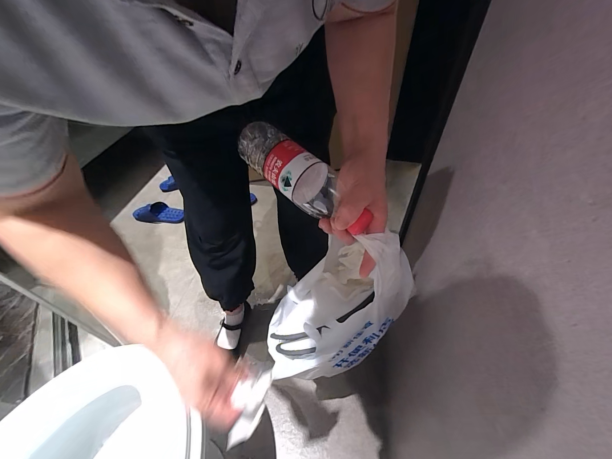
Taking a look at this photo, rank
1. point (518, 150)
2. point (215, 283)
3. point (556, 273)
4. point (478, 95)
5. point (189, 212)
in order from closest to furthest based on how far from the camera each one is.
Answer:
point (556, 273)
point (518, 150)
point (478, 95)
point (189, 212)
point (215, 283)

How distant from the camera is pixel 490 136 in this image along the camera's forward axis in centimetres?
32.0

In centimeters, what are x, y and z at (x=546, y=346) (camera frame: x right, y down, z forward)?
(18.5, 9.0, 20.0)

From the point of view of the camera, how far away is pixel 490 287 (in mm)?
287

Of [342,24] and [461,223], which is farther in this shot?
[461,223]

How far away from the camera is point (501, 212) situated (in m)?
0.280

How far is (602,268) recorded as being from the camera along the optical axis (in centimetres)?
16.3

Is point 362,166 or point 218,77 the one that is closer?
point 218,77

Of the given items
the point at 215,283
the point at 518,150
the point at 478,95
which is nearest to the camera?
the point at 518,150

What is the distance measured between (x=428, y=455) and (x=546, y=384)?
12.23 inches

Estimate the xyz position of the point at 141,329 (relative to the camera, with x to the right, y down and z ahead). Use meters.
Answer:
(-0.170, 0.104, 0.269)

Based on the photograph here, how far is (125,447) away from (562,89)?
2.737 feet

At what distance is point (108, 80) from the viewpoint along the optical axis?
195 millimetres

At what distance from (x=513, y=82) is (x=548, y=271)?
0.211 meters

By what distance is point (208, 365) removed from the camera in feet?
0.891

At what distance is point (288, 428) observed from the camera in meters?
0.690

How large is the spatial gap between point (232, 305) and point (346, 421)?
44.4cm

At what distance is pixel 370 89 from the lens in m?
0.310

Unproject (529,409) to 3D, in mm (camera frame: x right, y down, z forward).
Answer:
(179, 144, 208)

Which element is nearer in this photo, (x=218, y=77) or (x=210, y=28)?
(x=210, y=28)

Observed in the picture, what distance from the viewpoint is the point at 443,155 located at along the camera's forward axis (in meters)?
0.513

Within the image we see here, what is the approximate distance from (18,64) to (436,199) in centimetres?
58.4

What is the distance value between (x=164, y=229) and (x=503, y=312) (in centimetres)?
128.6
